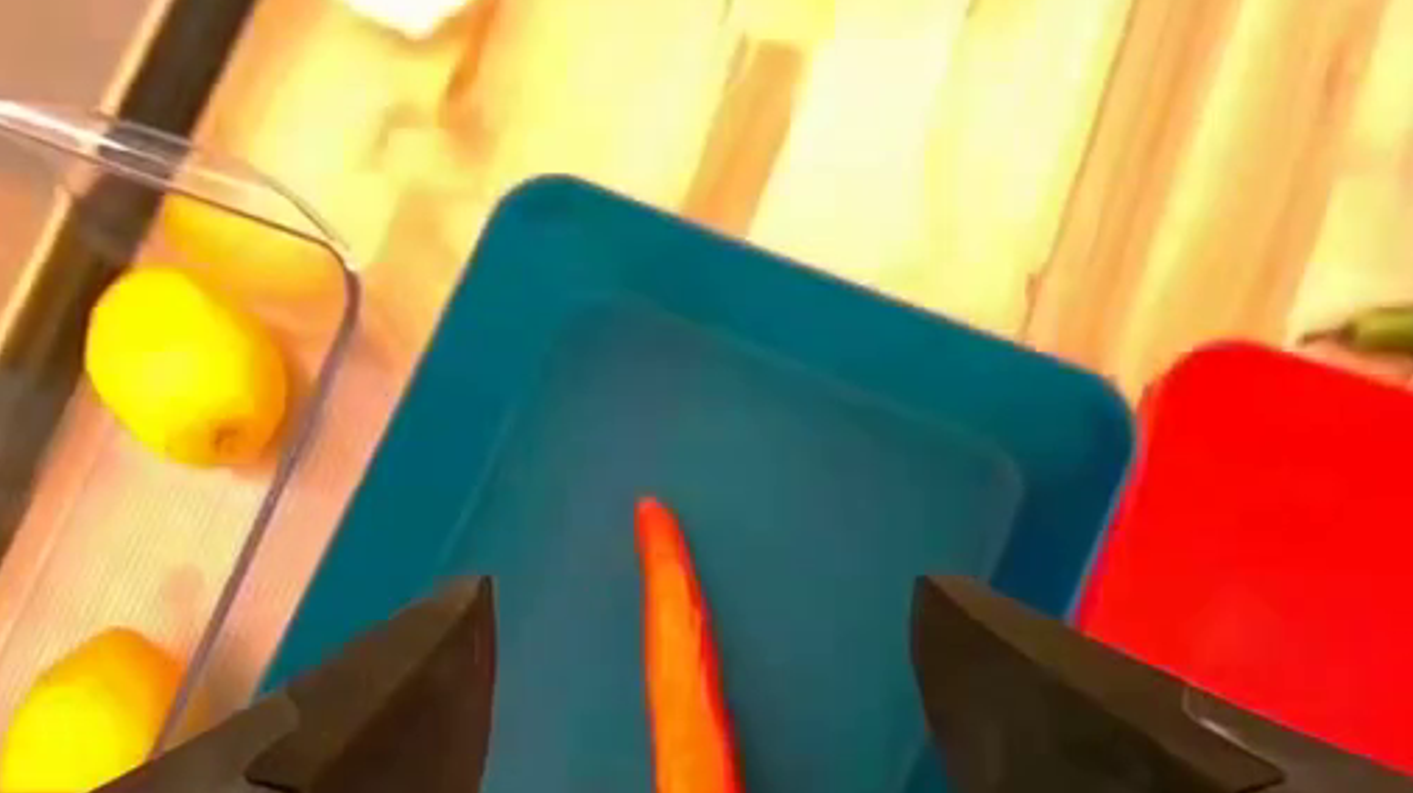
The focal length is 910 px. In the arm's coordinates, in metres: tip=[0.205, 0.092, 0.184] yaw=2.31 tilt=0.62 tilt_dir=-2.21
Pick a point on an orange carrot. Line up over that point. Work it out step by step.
Orange carrot: at (679, 705)
Going straight down, the gripper lands at: (736, 671)
Gap right in the picture ≈ -0.016 m
Gap up in the picture ≈ -0.011 m
Picture right, in the arm's axes = (cos(yaw), sin(yaw)) = (cos(2.31), sin(2.31)) = (-0.674, 0.739)
Picture up, in the arm's axes = (-sin(yaw), cos(yaw)) = (-0.739, -0.674)
Move = gap right * picture right + gap up * picture up = -0.016 * (-0.674, 0.739) + (-0.011) * (-0.739, -0.674) = (0.019, -0.004) m
New position = tip + move = (0.205, 0.092) + (0.019, -0.004) = (0.224, 0.088) m
Distance to move = sqrt(0.019^2 + (-0.004)^2) = 0.019 m
Lined up before moving (within 0.02 m)? 0.019 < 0.02, so yes
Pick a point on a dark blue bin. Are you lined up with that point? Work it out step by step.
Dark blue bin: at (839, 453)
Going straight down, the gripper lands at: (736, 671)
Gap right in the picture ≈ 0.037 m
Gap up in the picture ≈ 0.070 m
Picture right, in the arm's axes = (cos(yaw), sin(yaw)) = (cos(2.31), sin(2.31)) = (-0.674, 0.739)
Picture up, in the arm's axes = (-sin(yaw), cos(yaw)) = (-0.739, -0.674)
Move = gap right * picture right + gap up * picture up = 0.037 * (-0.674, 0.739) + 0.070 * (-0.739, -0.674) = (-0.077, -0.020) m
New position = tip + move = (0.205, 0.092) + (-0.077, -0.020) = (0.128, 0.072) m
Distance to move = sqrt((-0.077)^2 + (-0.020)^2) = 0.080 m
Lined up (within 0.02 m)? 0.080 >= 0.02, so no
